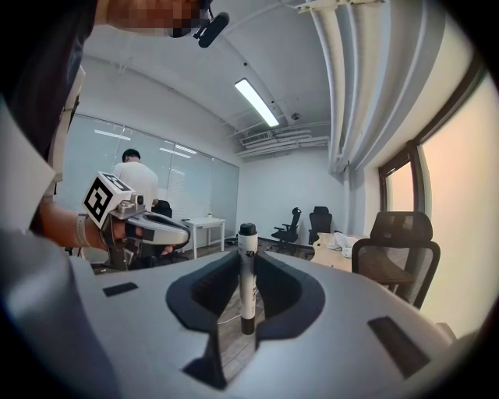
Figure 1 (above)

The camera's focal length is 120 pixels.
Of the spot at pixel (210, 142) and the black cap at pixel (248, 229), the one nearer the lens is the black cap at pixel (248, 229).
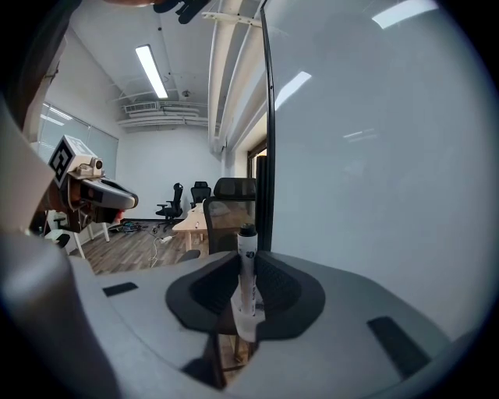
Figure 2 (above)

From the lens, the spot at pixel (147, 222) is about 8 ft away.
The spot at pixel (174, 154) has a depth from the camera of 9 ft.
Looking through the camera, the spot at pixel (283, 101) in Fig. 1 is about 6 ft away.
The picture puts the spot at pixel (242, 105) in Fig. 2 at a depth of 4 ft.
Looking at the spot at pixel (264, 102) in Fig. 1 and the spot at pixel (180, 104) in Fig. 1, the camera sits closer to the spot at pixel (264, 102) in Fig. 1.
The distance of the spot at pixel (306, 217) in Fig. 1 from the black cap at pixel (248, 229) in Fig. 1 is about 10 ft.
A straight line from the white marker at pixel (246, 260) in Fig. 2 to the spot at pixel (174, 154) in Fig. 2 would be 11 ft long.
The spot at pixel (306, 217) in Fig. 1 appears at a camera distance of 9 ft.
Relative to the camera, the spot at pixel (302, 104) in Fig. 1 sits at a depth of 6 ft.
